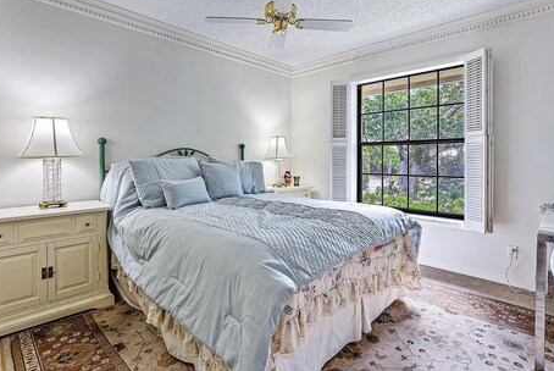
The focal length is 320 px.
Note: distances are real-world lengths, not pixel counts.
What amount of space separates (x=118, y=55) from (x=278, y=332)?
291cm

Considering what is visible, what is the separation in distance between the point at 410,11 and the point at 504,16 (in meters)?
0.86

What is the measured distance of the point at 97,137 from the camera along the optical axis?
2.99m

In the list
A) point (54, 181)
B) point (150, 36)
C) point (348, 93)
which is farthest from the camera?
point (348, 93)

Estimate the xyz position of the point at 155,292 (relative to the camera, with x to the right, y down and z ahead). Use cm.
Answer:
(-69, 61, 193)

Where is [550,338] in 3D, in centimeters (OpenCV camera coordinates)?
(176, 97, 201)

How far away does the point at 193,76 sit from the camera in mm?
3642

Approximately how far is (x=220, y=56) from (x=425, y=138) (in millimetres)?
2638

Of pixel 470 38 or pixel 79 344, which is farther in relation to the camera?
pixel 470 38

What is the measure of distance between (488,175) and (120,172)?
327 cm

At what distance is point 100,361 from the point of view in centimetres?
198

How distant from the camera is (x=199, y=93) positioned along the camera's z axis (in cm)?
372

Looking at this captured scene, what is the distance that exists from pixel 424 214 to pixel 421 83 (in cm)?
152

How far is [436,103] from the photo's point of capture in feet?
11.3

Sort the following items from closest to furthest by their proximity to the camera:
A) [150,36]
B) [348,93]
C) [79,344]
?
[79,344] < [150,36] < [348,93]

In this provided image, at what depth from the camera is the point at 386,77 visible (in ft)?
12.4

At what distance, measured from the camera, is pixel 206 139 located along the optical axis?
12.6ft

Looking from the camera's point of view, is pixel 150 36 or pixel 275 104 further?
pixel 275 104

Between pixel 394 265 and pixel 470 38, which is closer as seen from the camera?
pixel 394 265

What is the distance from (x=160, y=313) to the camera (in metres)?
2.02

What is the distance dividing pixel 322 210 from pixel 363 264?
446 mm

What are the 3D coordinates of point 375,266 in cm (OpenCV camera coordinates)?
(69, 56, 222)

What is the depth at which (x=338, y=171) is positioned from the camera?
13.7 feet
